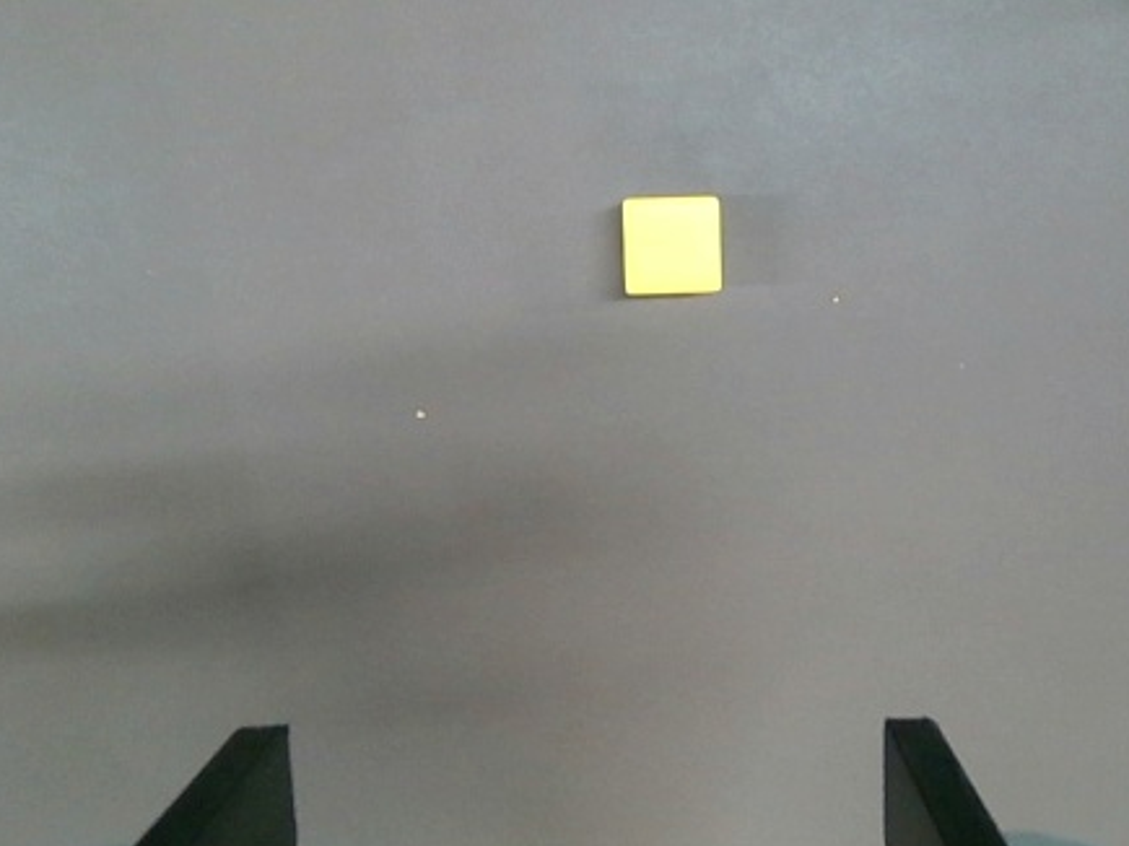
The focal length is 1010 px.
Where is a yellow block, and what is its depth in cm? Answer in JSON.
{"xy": [673, 245], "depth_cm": 51.7}
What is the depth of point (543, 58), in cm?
54.2
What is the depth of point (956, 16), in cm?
53.5
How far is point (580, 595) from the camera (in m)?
0.599
